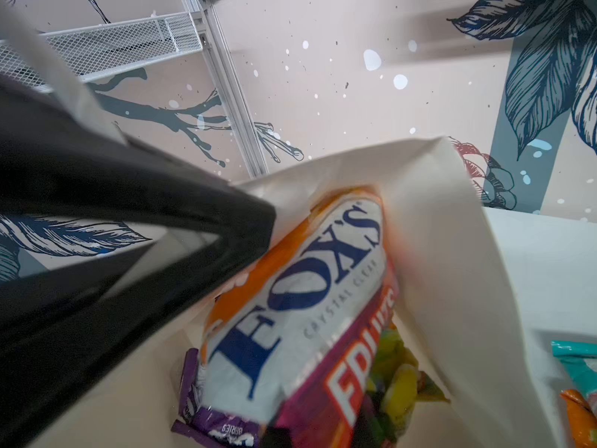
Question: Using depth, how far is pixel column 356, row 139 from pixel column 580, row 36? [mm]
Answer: 336 mm

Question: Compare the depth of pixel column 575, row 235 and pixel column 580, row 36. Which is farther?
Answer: Pixel column 575, row 235

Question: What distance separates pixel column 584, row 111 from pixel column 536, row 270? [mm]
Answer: 212 mm

